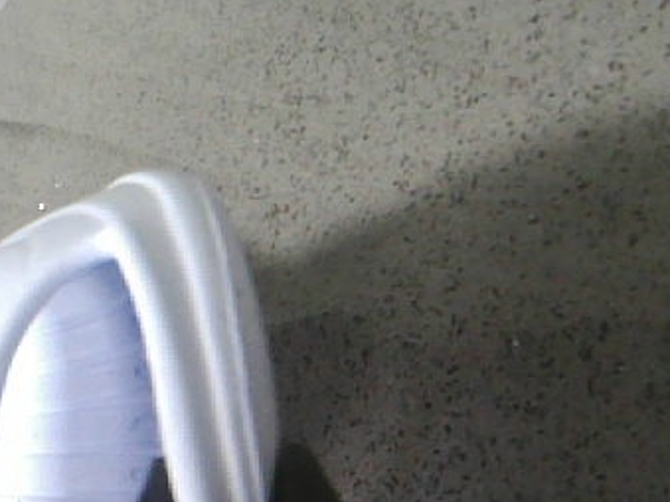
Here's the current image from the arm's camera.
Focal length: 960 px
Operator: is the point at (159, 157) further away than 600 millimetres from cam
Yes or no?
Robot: No.
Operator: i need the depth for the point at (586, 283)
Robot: 240 millimetres.
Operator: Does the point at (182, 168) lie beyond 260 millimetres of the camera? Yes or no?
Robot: Yes.
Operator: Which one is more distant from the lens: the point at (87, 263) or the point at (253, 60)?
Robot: The point at (253, 60).
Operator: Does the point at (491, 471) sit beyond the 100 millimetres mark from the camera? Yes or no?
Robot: Yes.
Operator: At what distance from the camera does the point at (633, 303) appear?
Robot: 228 millimetres.
